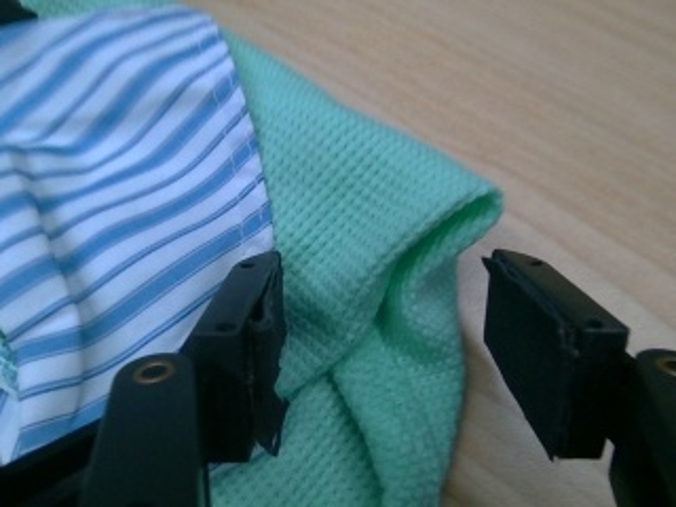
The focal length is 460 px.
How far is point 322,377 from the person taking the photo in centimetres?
10.3

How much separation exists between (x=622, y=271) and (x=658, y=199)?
0.091ft

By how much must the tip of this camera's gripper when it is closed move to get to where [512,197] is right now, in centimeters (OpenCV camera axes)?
(3.9, -2.2, 1.8)

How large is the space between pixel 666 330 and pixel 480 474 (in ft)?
0.197

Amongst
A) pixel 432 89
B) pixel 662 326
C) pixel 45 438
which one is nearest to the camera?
pixel 45 438

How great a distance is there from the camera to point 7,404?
98 millimetres

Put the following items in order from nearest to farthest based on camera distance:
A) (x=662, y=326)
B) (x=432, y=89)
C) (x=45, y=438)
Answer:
1. (x=45, y=438)
2. (x=662, y=326)
3. (x=432, y=89)

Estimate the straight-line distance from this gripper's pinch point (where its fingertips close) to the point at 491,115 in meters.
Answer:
0.070

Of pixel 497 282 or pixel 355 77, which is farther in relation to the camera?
pixel 355 77

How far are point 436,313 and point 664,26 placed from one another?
0.143 meters

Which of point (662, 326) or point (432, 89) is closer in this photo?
point (662, 326)

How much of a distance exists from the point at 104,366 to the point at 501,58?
148 mm

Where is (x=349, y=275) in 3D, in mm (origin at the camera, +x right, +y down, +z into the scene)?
(3, 5, 101)

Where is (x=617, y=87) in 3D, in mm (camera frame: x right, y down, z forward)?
(91, -54, 147)

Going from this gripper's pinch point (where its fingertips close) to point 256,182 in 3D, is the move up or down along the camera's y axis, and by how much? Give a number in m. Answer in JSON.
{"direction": "up", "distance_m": 0.023}

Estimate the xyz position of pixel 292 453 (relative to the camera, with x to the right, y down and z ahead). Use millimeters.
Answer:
(-9, 39, 89)

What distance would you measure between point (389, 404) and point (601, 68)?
0.133 m

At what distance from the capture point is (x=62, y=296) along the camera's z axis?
94 millimetres

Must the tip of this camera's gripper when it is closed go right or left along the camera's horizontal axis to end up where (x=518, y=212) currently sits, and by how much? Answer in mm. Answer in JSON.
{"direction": "right", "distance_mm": 40}

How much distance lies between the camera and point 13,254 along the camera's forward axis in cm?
9.4

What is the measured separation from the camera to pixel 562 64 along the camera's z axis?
15.2 centimetres

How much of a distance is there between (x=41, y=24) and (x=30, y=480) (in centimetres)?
11.7

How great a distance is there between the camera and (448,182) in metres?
0.090

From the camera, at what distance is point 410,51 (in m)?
0.155

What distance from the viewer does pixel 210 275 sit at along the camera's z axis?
10.2 centimetres

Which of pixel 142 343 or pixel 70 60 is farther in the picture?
pixel 70 60

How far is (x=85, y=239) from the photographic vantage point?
0.339ft
